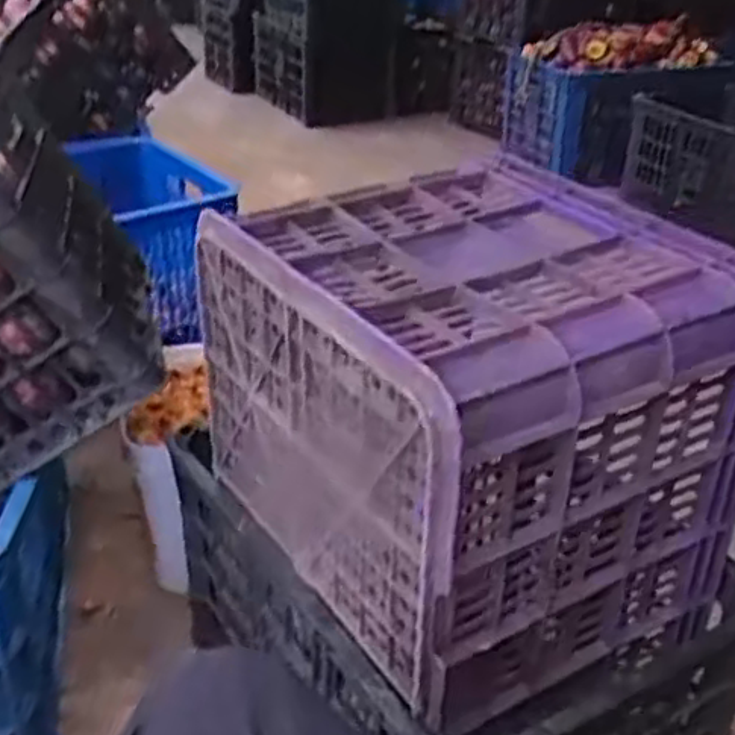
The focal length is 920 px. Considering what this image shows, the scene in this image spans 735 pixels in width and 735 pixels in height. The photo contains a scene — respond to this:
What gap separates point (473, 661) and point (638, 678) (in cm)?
14.3

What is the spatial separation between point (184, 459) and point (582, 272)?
43.3 centimetres

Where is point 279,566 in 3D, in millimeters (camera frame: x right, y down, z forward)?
(-76, 171, 789)

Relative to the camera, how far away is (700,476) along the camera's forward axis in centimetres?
70.2

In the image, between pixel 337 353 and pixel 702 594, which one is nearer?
pixel 337 353

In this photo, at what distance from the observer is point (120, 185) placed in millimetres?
1768

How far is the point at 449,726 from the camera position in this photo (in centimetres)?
62.7

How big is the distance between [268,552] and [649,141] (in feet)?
5.91

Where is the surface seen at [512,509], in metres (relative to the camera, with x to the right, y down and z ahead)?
(0.095, 0.093, 0.592)

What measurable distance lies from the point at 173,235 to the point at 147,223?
0.04 m

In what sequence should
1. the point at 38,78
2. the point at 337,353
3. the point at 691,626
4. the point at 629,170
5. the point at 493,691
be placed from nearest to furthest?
1. the point at 337,353
2. the point at 493,691
3. the point at 691,626
4. the point at 38,78
5. the point at 629,170

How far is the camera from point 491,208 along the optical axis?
2.581ft

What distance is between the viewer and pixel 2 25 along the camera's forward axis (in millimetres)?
1777

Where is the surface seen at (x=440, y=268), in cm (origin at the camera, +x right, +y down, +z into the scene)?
(5.4, -7.3, 67.6)

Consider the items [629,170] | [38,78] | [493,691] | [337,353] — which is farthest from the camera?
[629,170]

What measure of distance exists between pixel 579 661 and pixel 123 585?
61.2 cm

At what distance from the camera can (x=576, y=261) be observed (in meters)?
0.69

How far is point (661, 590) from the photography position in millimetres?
754

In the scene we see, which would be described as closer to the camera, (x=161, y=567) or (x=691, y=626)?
(x=691, y=626)

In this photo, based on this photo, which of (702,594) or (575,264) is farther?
(702,594)

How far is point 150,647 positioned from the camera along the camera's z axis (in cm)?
105.5

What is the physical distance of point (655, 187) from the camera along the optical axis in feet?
7.54

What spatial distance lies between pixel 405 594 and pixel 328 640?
0.483 ft
